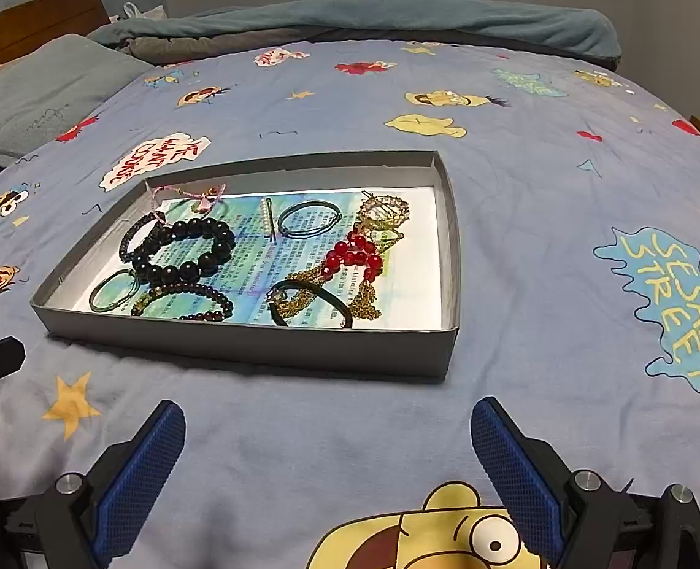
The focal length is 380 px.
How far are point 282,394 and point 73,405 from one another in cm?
14.5

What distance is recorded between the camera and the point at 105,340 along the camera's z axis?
0.21 metres

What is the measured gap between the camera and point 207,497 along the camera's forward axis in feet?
0.48

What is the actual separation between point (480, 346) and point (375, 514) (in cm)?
10.1

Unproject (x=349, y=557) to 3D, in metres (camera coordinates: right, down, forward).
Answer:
(0.002, 0.112, 0.127)

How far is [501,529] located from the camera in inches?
4.98

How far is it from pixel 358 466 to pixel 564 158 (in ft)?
1.25

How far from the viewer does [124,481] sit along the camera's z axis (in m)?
0.06

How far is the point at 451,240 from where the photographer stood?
0.706 feet

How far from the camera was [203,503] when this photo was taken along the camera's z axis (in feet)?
0.48

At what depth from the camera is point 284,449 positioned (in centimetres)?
16.0

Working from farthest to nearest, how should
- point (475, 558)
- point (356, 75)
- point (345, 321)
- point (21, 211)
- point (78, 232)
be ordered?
1. point (356, 75)
2. point (21, 211)
3. point (78, 232)
4. point (345, 321)
5. point (475, 558)

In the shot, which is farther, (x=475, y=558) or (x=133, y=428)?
(x=133, y=428)

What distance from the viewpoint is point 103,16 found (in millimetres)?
1178

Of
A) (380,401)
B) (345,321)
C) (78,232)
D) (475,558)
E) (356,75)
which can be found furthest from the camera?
(356,75)

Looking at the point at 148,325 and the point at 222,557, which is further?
the point at 148,325

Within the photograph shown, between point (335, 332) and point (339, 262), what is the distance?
88mm

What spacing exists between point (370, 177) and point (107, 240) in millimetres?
245

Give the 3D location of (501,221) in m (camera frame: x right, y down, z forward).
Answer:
(0.116, -0.049, 0.271)

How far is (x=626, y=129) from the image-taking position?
436 mm

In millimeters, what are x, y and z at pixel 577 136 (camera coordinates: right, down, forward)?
(300, -195, 403)

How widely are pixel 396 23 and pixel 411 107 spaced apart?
27.80 inches

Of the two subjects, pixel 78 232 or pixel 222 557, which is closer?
pixel 222 557
